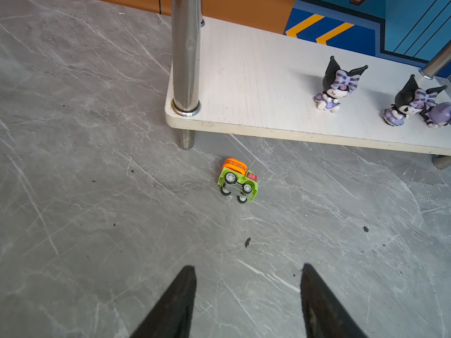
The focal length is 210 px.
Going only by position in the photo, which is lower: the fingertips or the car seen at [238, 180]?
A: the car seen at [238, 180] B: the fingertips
B

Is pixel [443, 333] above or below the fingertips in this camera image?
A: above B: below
B

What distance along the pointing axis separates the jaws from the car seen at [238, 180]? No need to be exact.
6 inches.

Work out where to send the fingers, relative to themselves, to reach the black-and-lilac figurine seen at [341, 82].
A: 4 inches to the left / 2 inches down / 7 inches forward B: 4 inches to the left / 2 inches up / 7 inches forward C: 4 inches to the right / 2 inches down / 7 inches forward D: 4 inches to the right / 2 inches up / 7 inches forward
D

